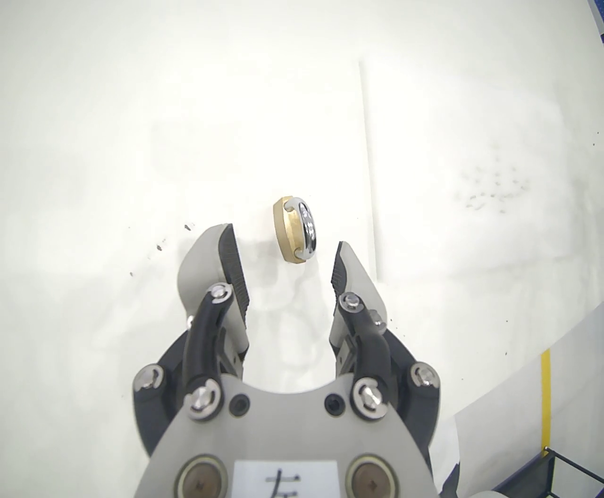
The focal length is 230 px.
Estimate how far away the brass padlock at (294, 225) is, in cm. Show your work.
Actual size ≈ 4.3 cm
Endpoints: (289, 196), (301, 262)
Apparent size = sqrt((301 - 289)^2 + (262 - 196)^2) = 67 px
Distance from the camera = focal length * actual size / apparent size = 230 * 4.3 / 67 = 14.8 cm
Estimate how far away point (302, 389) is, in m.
0.18
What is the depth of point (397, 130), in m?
0.20
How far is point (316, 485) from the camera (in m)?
0.04
